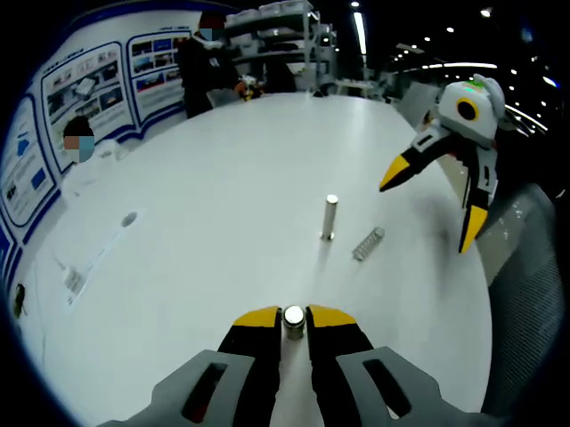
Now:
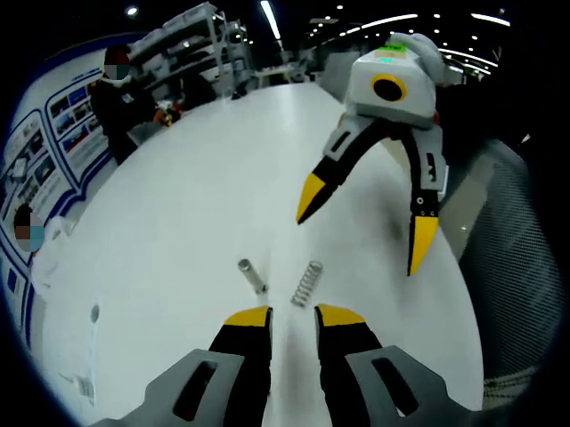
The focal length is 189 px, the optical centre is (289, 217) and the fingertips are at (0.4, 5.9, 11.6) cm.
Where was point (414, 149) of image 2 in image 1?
[476, 162]
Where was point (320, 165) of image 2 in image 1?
[407, 152]
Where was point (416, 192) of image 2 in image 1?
[473, 191]
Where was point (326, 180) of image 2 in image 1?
[410, 163]
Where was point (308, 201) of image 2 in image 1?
[393, 174]
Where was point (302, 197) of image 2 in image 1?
[388, 171]
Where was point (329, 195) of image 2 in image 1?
[410, 176]
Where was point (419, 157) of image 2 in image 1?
[478, 167]
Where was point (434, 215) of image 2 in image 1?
[484, 209]
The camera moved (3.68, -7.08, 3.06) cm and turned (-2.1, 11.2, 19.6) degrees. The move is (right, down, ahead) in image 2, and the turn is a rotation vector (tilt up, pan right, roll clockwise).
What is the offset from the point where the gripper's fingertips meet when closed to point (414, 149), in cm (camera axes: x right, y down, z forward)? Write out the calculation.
In image 1: (476, 162)
Lens distortion: too large to triangulate
Depth: about 13.2 cm
Right of the camera: about 11.0 cm
Down from the camera: about -6.0 cm
Offset = (right, down, depth) - fingertips = (11.0, -6.0, 13.2) - (0.4, 5.9, 11.6) = (10.6, -11.9, 1.6) cm
Between the fingers? no
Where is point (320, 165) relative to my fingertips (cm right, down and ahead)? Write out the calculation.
In image 1: (407, 152)
Lens distortion: too large to triangulate
Depth: about 16.5 cm
Right of the camera: about 2.8 cm
Down from the camera: about -4.8 cm
Offset = (right, down, depth) - fingertips = (2.8, -4.8, 16.5) - (0.4, 5.9, 11.6) = (2.4, -10.7, 4.9) cm
Between the fingers? no
